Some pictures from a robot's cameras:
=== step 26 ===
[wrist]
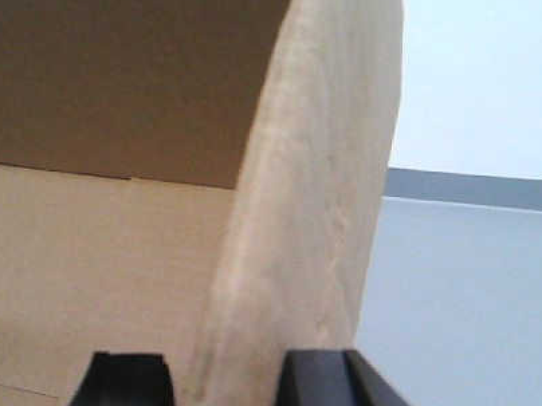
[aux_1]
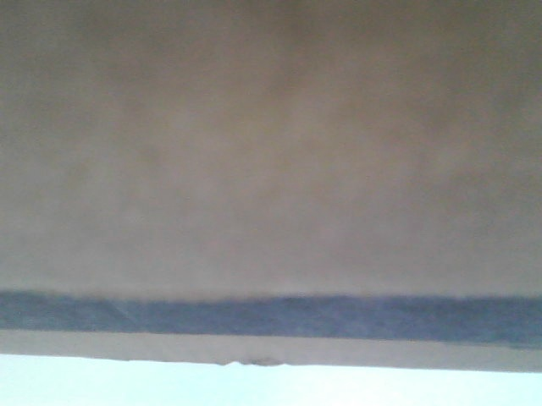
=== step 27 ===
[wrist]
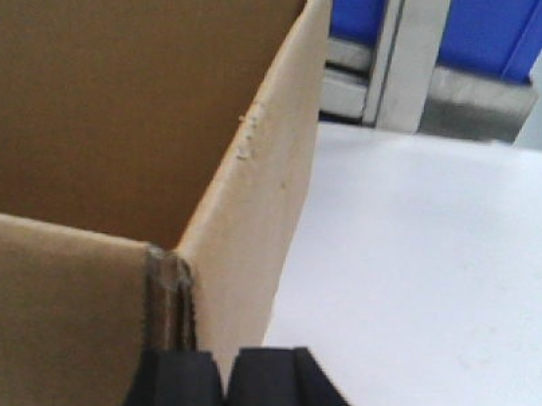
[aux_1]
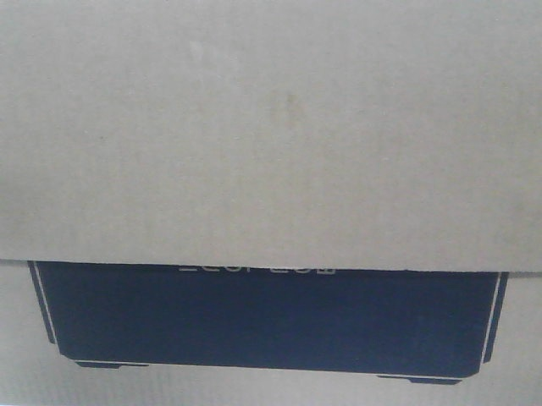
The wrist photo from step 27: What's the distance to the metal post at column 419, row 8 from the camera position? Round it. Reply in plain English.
Somewhere near 71 cm.
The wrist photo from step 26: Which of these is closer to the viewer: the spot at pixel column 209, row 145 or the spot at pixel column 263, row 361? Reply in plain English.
That would be the spot at pixel column 263, row 361.
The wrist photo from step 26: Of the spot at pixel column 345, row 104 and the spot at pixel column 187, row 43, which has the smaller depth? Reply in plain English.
The spot at pixel column 345, row 104, I think.
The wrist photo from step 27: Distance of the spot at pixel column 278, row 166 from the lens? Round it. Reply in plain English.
Around 26 cm.
